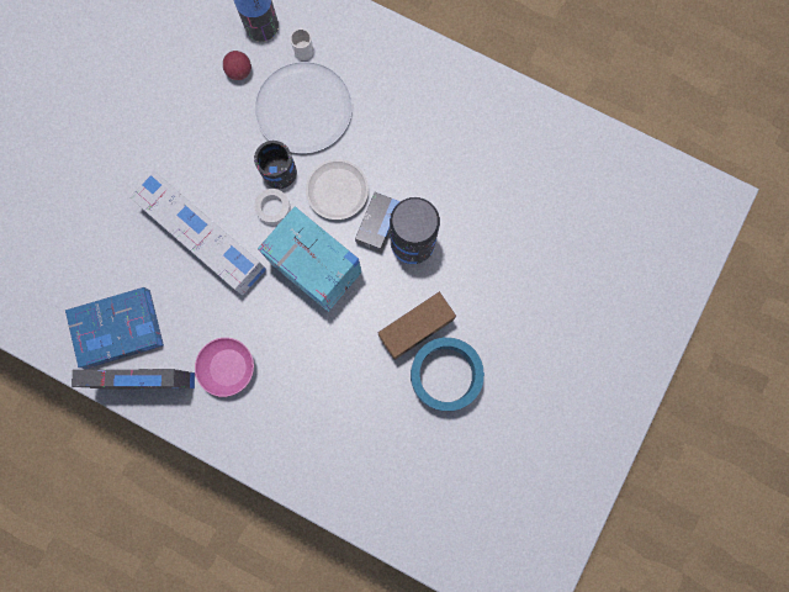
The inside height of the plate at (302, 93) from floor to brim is 0.8 cm.
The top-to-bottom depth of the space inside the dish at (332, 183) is 1.1 cm.
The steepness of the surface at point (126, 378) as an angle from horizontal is 0 deg.
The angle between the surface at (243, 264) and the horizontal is 0 deg.
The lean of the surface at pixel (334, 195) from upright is 90 deg.
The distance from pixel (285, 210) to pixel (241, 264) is 10.8 cm.
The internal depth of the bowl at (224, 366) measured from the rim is 2.2 cm.
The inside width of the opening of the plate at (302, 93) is 14.5 cm.
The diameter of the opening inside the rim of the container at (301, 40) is 2.8 cm.
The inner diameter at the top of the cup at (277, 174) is 4.4 cm.
